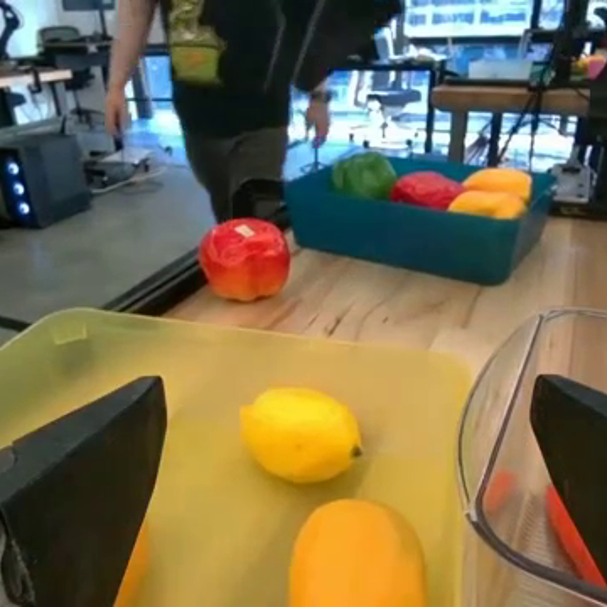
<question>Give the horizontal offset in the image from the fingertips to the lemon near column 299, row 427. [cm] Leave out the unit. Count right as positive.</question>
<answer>-1.0</answer>
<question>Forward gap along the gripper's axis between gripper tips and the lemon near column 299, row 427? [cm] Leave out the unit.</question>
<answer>14.2</answer>
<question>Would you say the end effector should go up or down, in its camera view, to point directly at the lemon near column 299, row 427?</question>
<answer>down</answer>
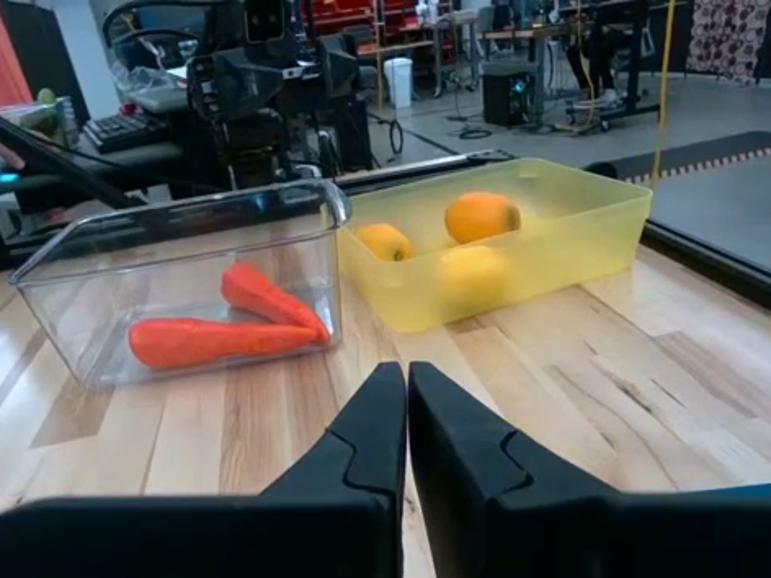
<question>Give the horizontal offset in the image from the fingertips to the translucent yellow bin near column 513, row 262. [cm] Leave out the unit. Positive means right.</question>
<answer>+11.8</answer>
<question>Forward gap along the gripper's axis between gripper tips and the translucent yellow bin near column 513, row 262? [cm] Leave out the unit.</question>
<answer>32.0</answer>
